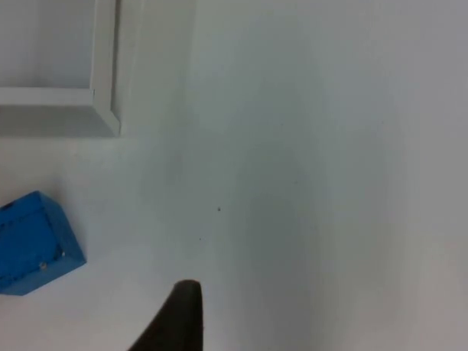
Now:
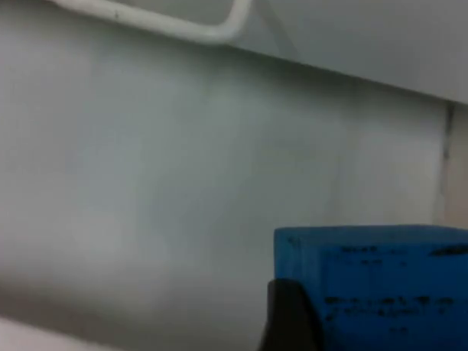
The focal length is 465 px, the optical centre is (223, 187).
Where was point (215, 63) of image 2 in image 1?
out of view
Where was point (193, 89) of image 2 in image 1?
out of view
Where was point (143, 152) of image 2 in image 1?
out of view
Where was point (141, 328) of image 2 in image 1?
out of view
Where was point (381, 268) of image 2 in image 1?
moved
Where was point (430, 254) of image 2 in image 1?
on the gripper
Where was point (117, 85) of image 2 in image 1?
out of view
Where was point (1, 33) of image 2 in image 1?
out of view
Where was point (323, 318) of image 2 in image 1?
on the gripper
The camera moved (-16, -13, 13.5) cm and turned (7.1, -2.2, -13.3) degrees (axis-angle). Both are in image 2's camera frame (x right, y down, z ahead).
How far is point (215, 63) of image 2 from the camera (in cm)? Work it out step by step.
In image 1: out of view, so can't triangulate
Depth ≈ 29.8 cm
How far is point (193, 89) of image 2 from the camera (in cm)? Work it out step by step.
In image 1: out of view, so can't triangulate
Depth ≈ 29.3 cm
